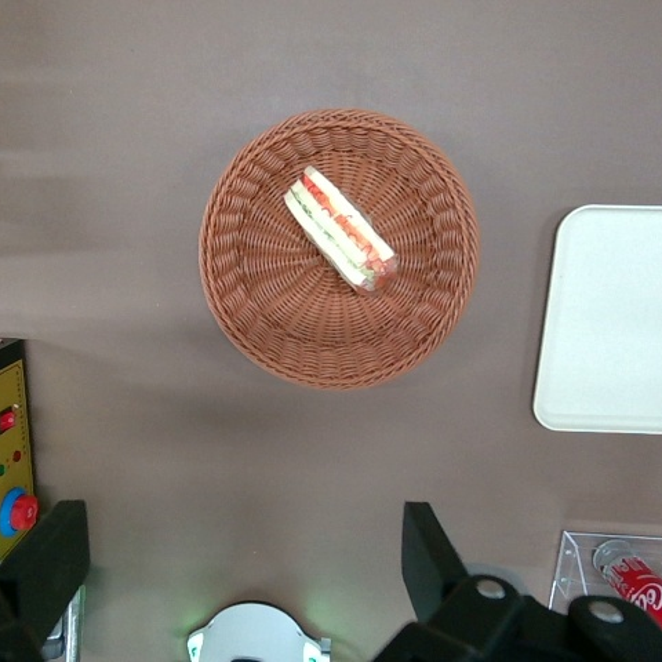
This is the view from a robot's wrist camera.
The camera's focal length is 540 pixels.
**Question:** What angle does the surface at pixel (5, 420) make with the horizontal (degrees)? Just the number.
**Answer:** 90

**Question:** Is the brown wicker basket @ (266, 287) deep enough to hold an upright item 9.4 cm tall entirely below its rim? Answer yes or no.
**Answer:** No

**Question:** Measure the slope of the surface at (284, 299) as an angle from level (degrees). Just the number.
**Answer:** 3

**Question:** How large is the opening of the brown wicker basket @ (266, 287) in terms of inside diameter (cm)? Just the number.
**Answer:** 27.6

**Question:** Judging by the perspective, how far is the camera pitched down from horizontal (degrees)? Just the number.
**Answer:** 76

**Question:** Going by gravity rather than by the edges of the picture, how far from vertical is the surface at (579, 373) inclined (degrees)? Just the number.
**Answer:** 90

